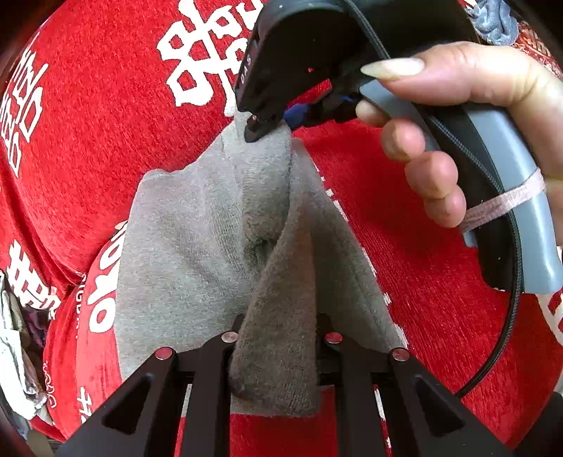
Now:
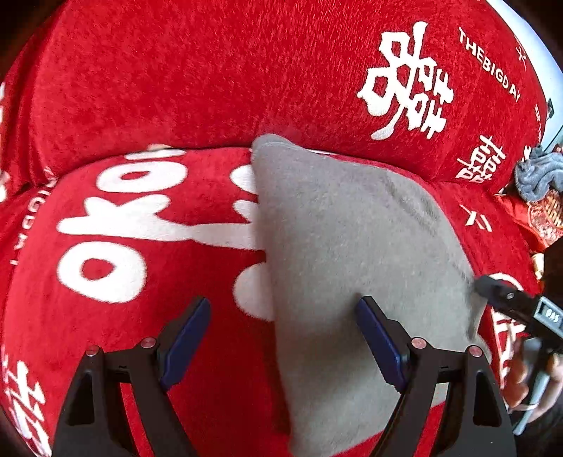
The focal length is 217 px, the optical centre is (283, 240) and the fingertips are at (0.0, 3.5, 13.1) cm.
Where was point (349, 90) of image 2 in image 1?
[168, 109]
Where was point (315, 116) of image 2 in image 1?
[169, 145]
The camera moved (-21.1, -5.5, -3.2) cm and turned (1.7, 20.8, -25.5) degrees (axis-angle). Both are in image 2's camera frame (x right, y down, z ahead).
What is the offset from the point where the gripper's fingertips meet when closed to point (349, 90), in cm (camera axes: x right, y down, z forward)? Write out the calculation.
Same point in image 1: (168, 109)
Lens distortion: too large to triangulate
Depth ≈ 20.3 cm
Right of the camera ≈ 7.8 cm
Down from the camera ≈ -17.7 cm
Offset = (right, down, depth) - fingertips = (7.8, -17.7, 20.3) - (0.0, 3.5, 13.1) = (7.8, -21.2, 7.2) cm
Would the fingertips close on that exact spot? no
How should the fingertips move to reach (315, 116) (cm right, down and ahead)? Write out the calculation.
Same point in image 1: (169, 145)
Lens distortion: too large to triangulate
Depth ≈ 23.3 cm
Right of the camera ≈ 3.9 cm
Down from the camera ≈ -15.1 cm
Offset = (right, down, depth) - fingertips = (3.9, -15.1, 23.3) - (0.0, 3.5, 13.1) = (3.9, -18.6, 10.2) cm
Would the fingertips close on that exact spot? no
